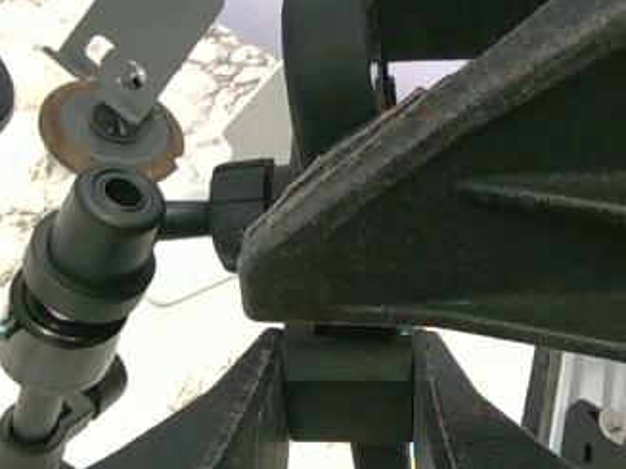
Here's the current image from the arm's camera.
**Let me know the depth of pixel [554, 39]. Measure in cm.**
8.2cm

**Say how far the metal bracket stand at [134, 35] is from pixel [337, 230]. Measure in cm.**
39.4cm

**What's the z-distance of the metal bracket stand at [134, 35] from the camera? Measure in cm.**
46.1cm

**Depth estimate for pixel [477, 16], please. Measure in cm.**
16.7cm

